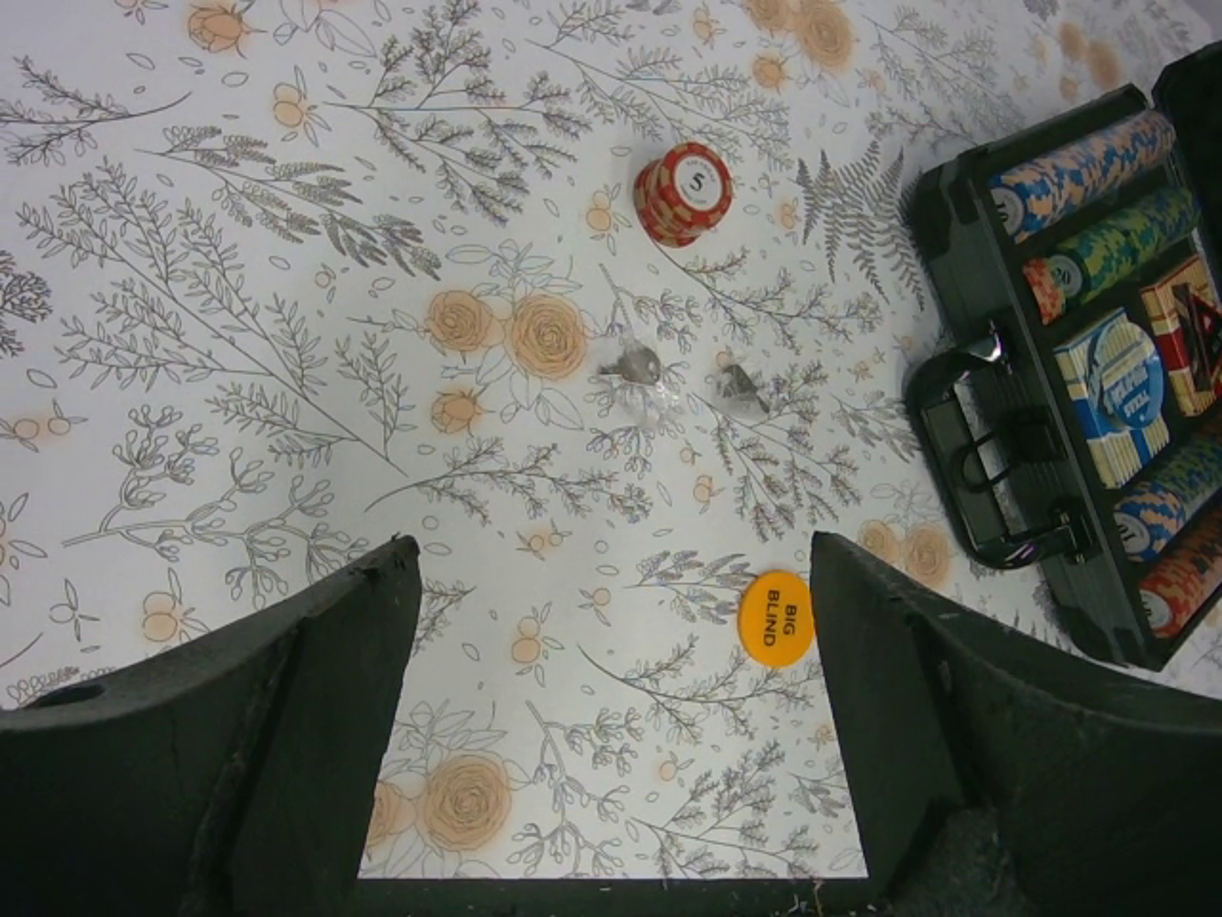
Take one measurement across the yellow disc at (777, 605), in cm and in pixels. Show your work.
Real size ≈ 4.7 cm
Endpoints: (777, 572), (777, 665)
Size in the image = 665 - 572 = 93 px
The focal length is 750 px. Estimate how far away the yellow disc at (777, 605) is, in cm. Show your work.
Depth = focal length × real size / size in the image = 750 × 4.7 / 93 = 37.9 cm
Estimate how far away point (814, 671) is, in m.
0.40
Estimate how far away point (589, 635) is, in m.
0.34
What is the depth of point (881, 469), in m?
0.43
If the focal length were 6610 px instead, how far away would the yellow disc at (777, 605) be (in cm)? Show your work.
Depth = focal length × real size / size in the image = 6610 × 4.7 / 93 = 334.1 cm
